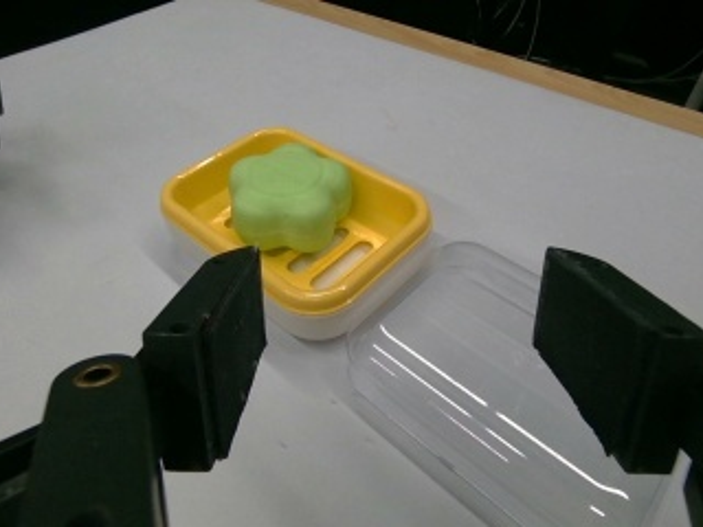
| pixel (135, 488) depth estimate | 4.9 centimeters |
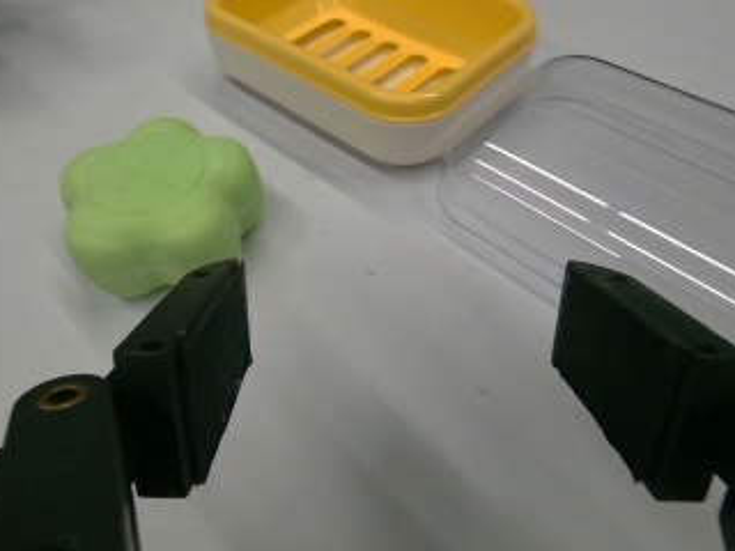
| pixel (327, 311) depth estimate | 16.6 centimeters |
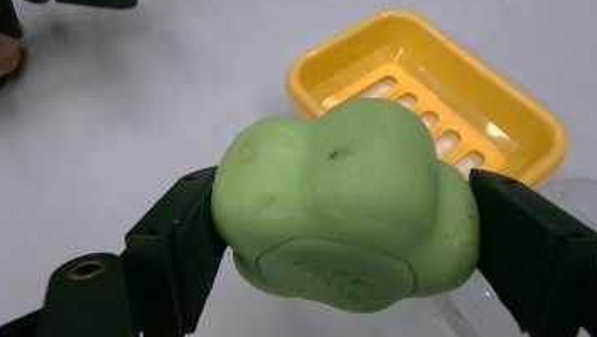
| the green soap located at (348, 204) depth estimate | 6.6 centimeters |
